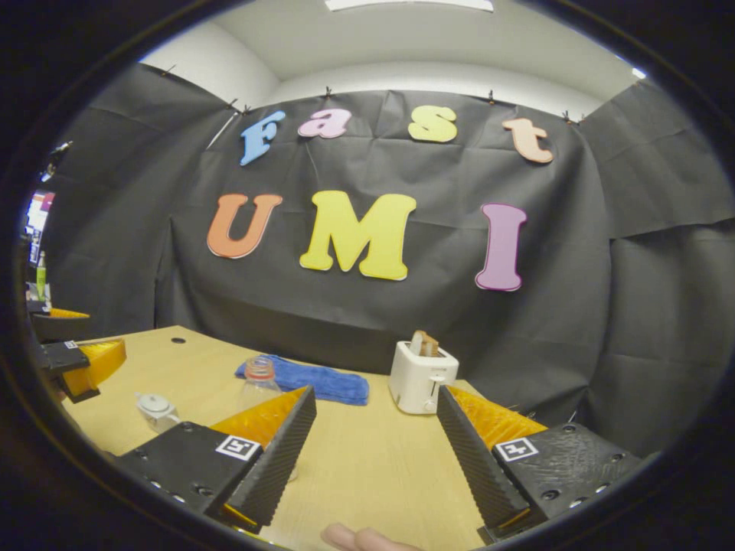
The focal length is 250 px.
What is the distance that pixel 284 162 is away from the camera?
0.964 meters

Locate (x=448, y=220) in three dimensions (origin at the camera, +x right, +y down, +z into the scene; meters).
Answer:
(0.257, -0.204, 0.743)

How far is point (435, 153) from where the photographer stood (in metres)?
0.823

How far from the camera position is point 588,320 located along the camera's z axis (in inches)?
20.12

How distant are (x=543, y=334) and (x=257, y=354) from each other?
96.3 centimetres

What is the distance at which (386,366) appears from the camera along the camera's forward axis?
75.7 centimetres

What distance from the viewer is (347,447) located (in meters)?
0.329

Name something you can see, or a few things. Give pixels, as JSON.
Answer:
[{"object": "bottle", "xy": [258, 381]}, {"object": "teapot", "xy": [158, 409]}]

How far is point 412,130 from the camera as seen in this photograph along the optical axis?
0.872 meters

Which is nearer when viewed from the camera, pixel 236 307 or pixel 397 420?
pixel 397 420

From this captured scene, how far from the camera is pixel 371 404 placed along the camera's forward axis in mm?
530

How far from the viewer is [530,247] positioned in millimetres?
644

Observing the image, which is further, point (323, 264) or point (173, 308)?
point (173, 308)

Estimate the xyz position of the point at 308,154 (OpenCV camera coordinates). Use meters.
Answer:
(-0.263, -0.601, 0.936)

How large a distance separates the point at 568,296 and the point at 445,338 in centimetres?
42.6

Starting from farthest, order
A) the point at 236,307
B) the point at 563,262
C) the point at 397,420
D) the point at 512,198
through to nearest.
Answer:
the point at 236,307
the point at 512,198
the point at 563,262
the point at 397,420

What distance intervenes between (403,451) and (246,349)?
730 millimetres

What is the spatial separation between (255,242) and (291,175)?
35.6 cm
